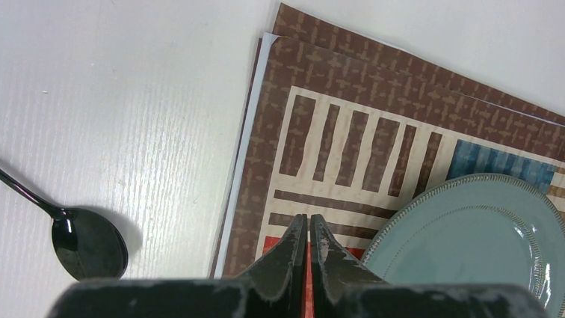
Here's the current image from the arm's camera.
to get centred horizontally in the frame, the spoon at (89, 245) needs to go right.
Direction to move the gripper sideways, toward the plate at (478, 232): right.
